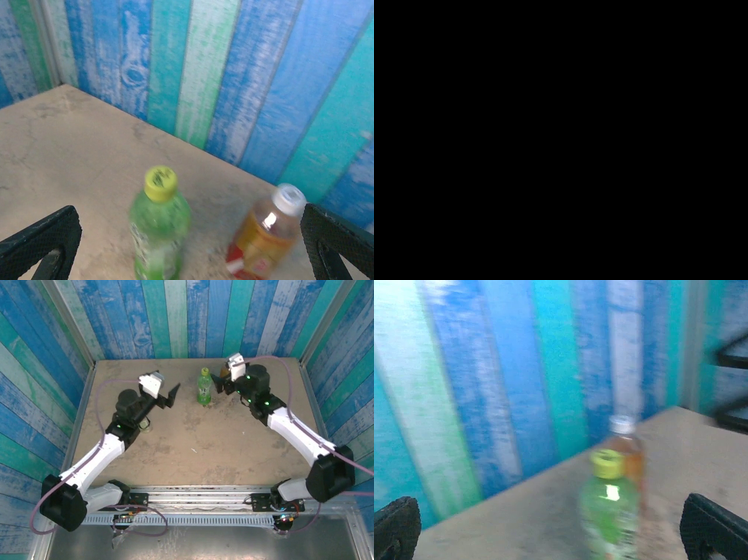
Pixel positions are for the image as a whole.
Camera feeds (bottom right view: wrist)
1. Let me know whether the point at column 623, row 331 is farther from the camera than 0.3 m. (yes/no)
Yes.
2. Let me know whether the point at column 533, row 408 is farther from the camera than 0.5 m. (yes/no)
Yes.
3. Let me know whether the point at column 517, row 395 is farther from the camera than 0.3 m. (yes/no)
Yes.
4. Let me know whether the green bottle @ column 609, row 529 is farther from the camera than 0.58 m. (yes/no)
No.
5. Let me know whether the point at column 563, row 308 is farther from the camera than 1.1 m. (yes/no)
No.
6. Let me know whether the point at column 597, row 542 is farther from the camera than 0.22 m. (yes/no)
Yes.
